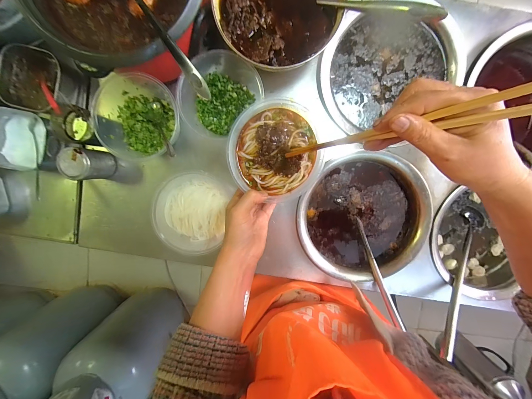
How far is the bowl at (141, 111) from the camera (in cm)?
42.6
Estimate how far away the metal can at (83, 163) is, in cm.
43.0
